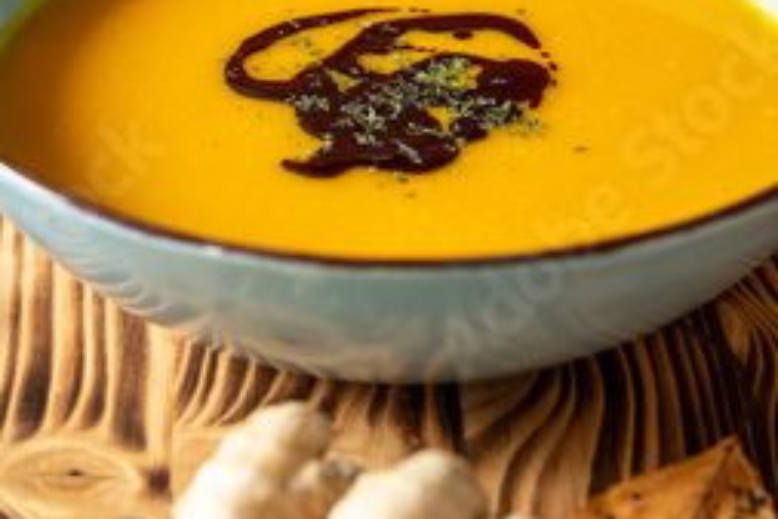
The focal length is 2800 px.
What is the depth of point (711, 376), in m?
0.643
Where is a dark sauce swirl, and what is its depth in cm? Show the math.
Position in the image: (398, 93)
Edges: (235, 90), (551, 81)
Size in pixels = √((551 - 235)² + (90 - 81)²) = 316 px
Physical size ≈ 7.6 cm
Distance from the camera = focal length · physical size / size in pixels = 2800 · 7.6 / 316 = 67.3 cm
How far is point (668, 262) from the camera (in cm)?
57.7
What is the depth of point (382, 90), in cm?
68.2
